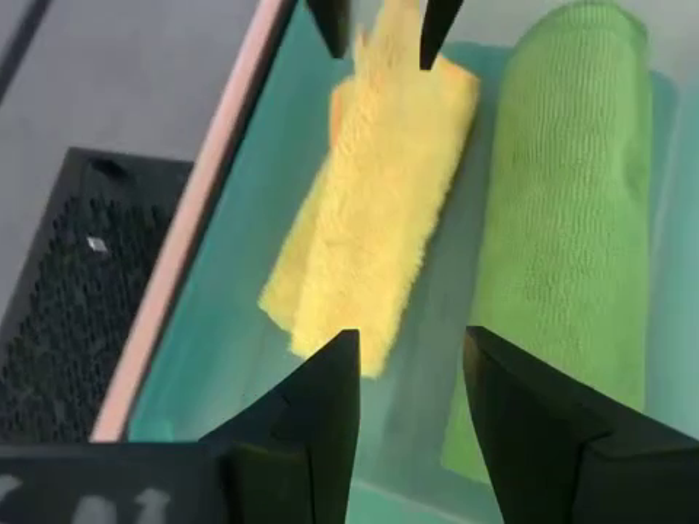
Looking at this photo, what's the depth of point x=367, y=489? Give it in centimetres.
Answer: Point x=367, y=489 sits about 20.4 centimeters away.
Of the two, point x=529, y=344 and point x=265, y=421, which is closest to the camera?
Answer: Point x=265, y=421, it seems.
Depth estimate for point x=385, y=224, please. Give it in centimetres.
Answer: 19.7 centimeters or so.
Depth reading at point x=57, y=56? Give it in centimetres.
Answer: Roughly 138.9 centimeters from the viewpoint.
